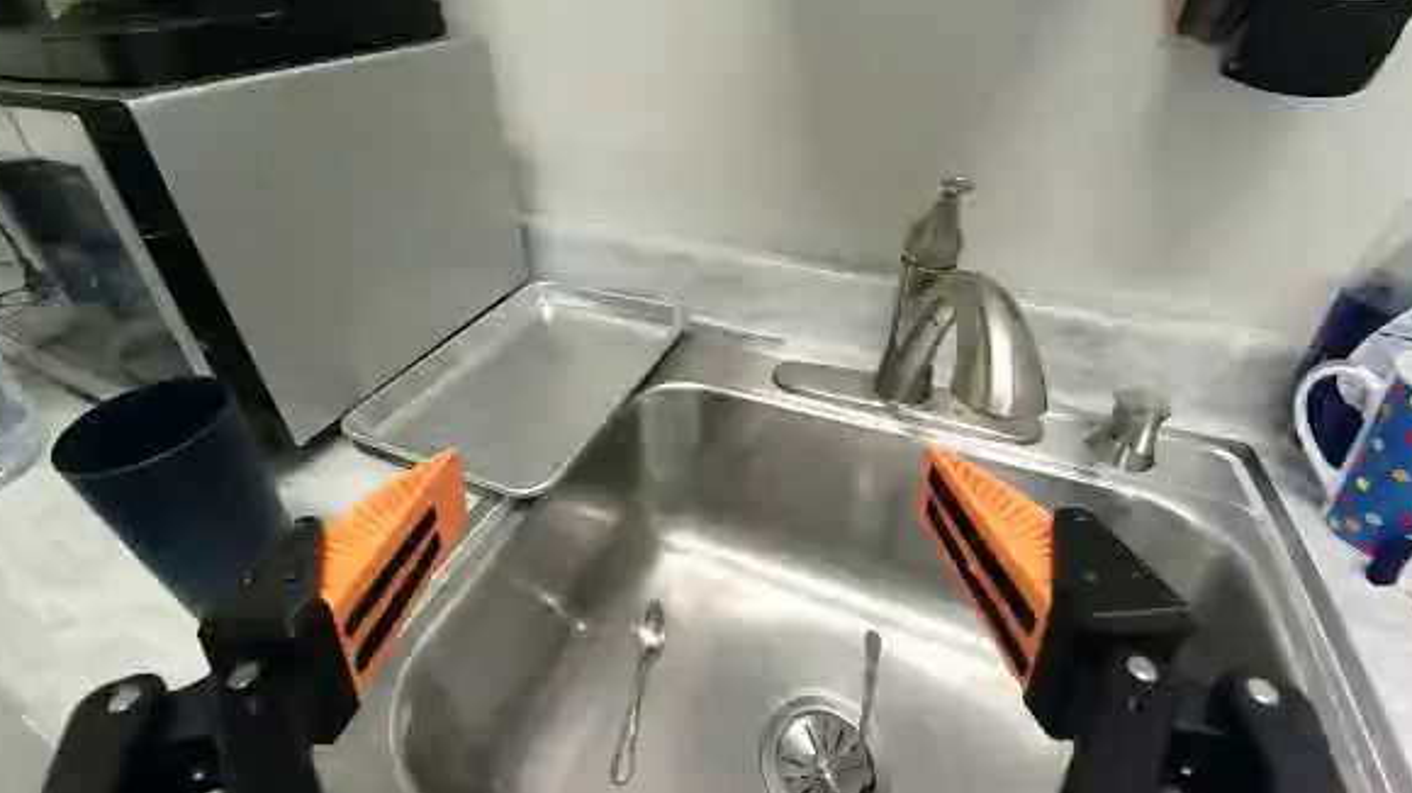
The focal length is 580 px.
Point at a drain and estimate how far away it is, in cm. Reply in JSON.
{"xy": [819, 767], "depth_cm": 51.6}
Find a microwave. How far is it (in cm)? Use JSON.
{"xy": [283, 232], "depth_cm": 45.8}
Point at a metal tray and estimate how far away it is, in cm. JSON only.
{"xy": [522, 390], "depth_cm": 62.1}
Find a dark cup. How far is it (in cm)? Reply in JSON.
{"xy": [164, 458], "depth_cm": 31.3}
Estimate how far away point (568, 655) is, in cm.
56.5
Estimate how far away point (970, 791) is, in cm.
49.1
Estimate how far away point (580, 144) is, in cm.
71.6
